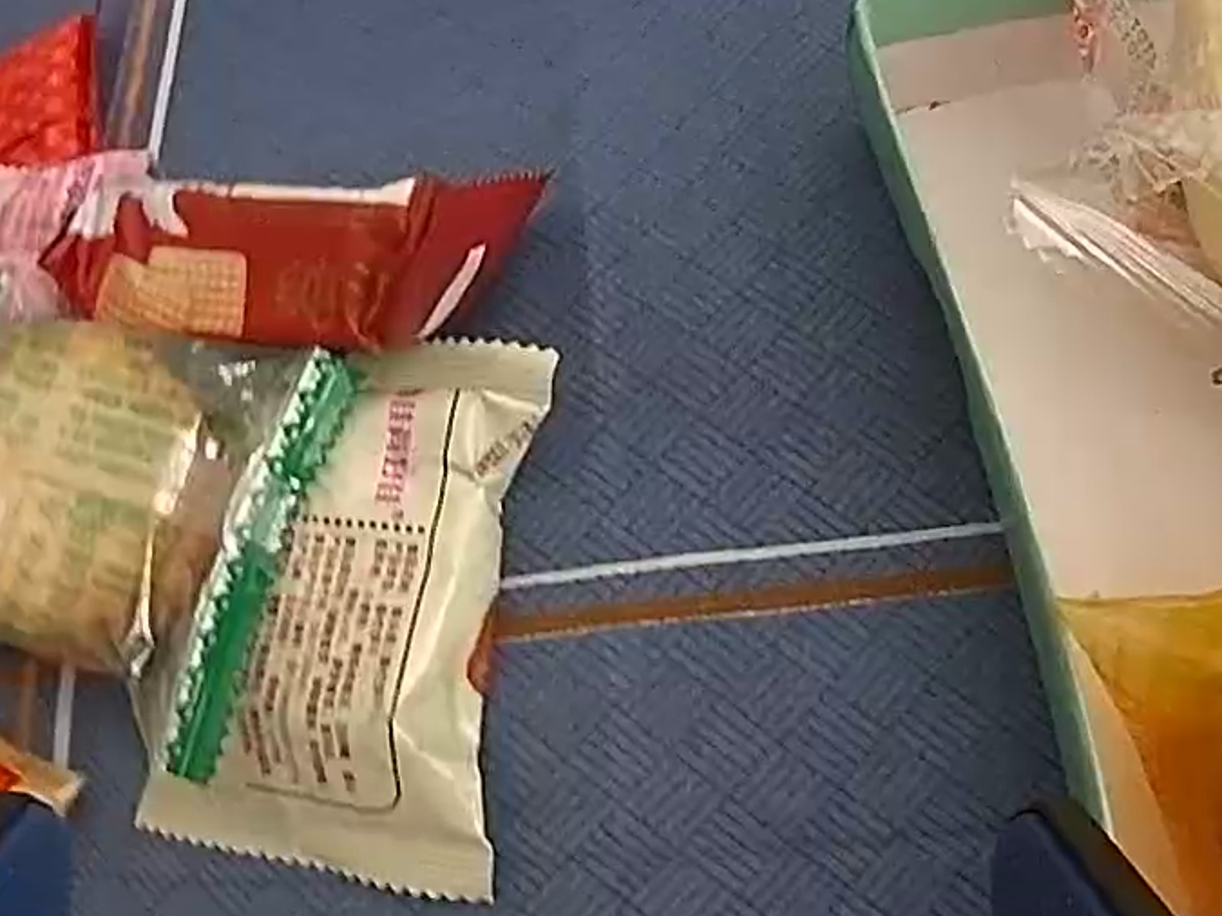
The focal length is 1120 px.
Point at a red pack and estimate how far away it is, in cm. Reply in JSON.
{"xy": [234, 265], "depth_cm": 17.0}
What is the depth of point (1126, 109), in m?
0.143
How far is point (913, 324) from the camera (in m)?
0.174
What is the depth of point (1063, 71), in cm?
17.8
